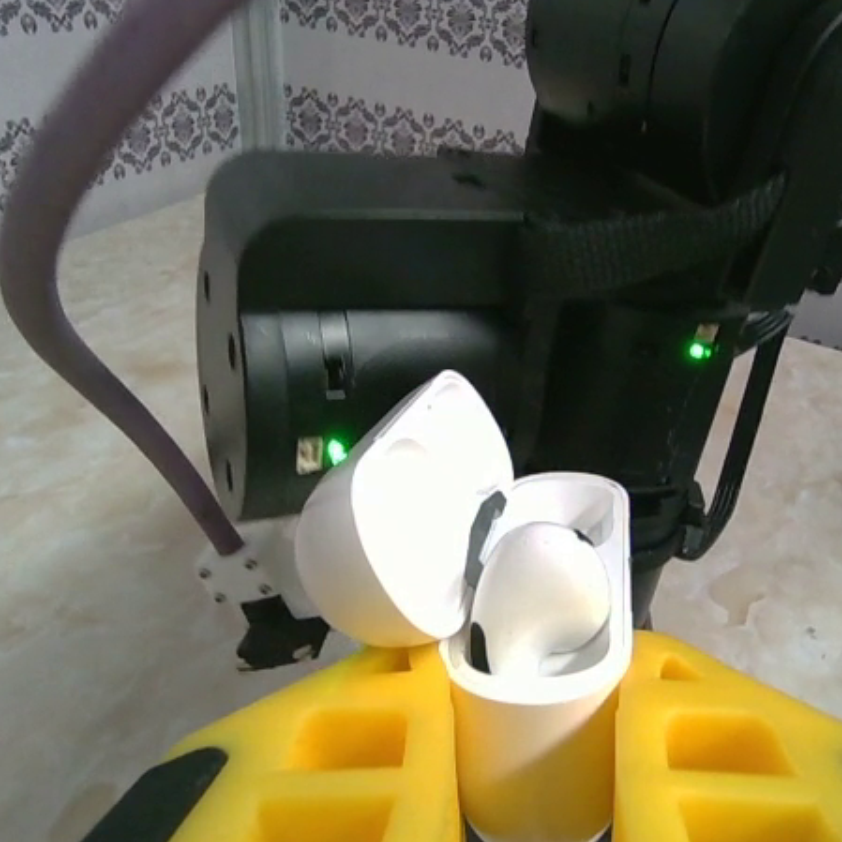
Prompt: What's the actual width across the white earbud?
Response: 0.6 inches

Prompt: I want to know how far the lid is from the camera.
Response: 3.0 inches

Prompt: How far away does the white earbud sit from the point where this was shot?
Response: 3.1 inches

